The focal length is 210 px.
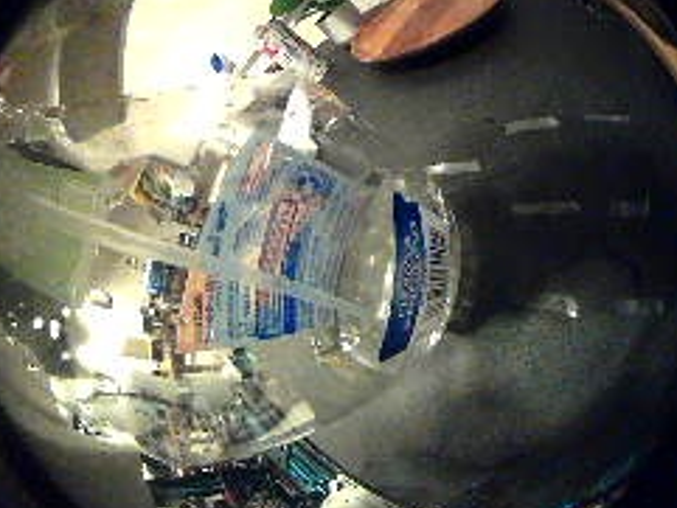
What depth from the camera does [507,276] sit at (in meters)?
0.118

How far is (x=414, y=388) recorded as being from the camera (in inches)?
5.81

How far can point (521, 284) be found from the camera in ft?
0.363

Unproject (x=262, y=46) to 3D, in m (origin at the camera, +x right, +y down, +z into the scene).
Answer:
(-0.161, -0.411, 0.285)

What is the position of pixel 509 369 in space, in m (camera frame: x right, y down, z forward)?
(0.111, 0.081, 0.105)

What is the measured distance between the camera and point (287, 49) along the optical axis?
299 mm

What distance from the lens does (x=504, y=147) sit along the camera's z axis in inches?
4.94

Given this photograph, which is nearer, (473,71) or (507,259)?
(507,259)

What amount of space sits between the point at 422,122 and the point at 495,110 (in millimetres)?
76

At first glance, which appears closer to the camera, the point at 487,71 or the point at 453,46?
the point at 487,71

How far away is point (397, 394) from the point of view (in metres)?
0.156

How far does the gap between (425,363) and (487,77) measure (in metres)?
0.273

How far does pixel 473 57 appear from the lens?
14.3cm

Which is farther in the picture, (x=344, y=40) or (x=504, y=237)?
(x=344, y=40)

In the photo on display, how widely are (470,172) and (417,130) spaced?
0.079 m

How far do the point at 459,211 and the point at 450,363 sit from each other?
0.116 meters

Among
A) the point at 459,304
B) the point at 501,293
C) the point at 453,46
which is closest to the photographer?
the point at 501,293

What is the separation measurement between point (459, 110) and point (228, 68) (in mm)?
680

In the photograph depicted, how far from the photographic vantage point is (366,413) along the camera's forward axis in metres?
0.169

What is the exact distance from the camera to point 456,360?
13.2cm

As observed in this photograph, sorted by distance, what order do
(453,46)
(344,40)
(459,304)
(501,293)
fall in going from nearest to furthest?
(501,293), (459,304), (453,46), (344,40)

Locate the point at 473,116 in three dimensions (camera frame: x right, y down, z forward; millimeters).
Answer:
(124, -123, 145)

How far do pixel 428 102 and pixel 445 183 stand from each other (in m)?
0.106
